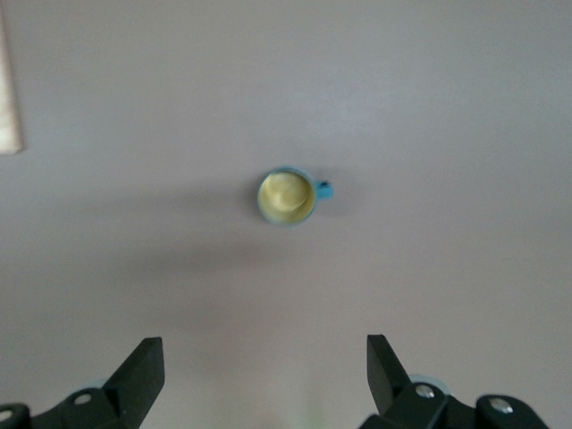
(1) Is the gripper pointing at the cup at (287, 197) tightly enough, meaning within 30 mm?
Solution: nope
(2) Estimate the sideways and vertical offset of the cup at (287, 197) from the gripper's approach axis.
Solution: 1.3 cm to the right and 4.2 cm up
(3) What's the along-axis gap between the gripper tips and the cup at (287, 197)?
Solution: 41.4 cm
